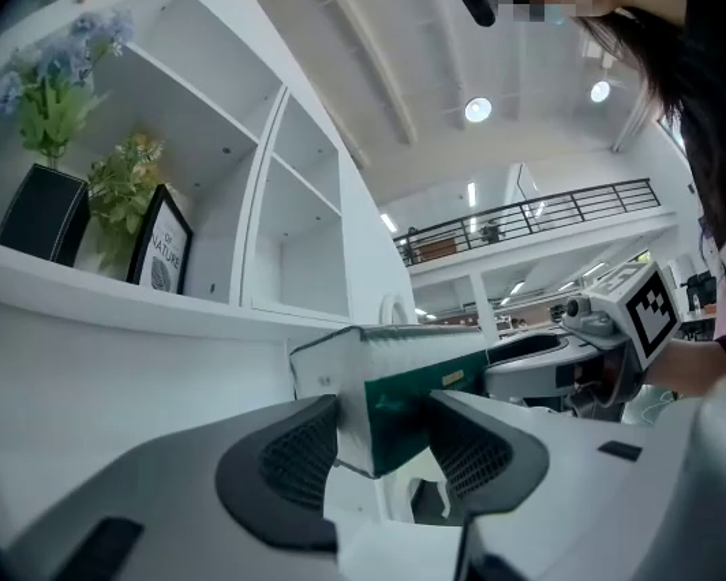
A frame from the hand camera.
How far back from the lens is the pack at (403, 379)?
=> Somewhere near 96 millimetres.
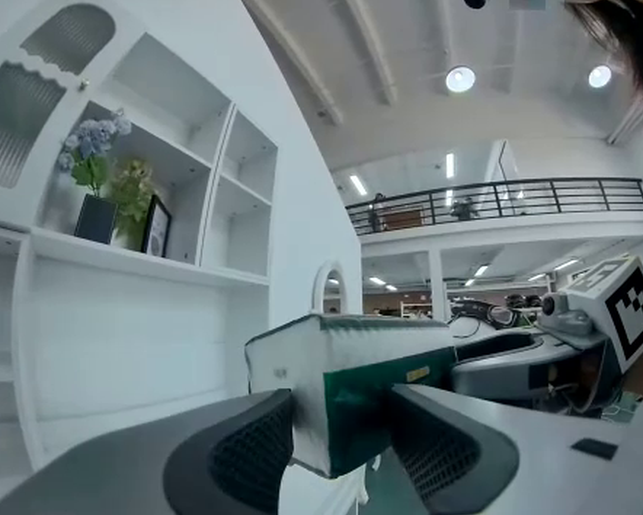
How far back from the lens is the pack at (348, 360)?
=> Somewhere near 88 millimetres.
